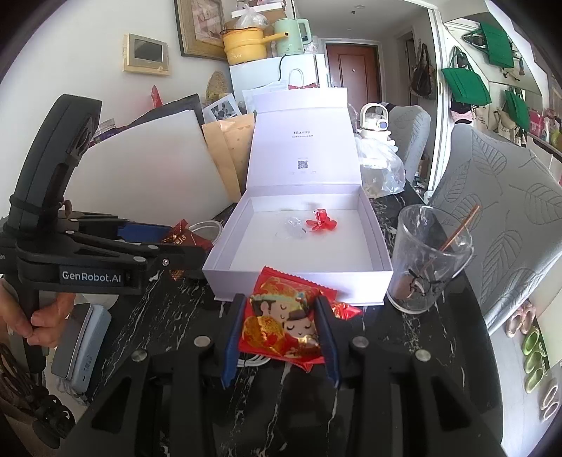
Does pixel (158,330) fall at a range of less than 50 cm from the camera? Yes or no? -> Yes.
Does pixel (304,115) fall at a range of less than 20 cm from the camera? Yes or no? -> No.
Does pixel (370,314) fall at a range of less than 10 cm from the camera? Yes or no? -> No.
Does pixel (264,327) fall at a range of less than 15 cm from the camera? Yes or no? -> Yes.
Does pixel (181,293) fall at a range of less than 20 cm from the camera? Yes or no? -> No.
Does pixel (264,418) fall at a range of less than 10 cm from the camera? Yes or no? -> No.
